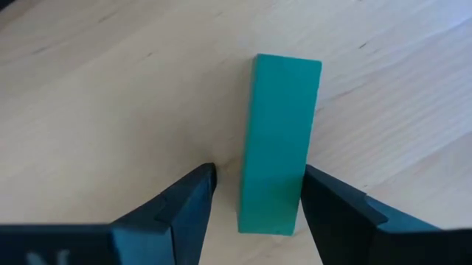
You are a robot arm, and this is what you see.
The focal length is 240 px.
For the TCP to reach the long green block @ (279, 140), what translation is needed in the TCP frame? Right: 0.6 centimeters, up: 2.1 centimeters and back: 1.4 centimeters.
